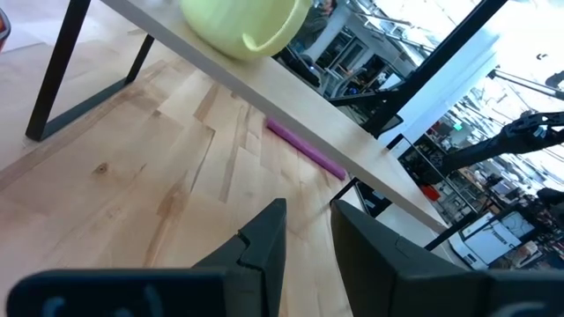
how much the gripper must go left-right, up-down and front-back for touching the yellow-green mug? left: 0.043 m, up: 0.080 m, forward: 0.177 m
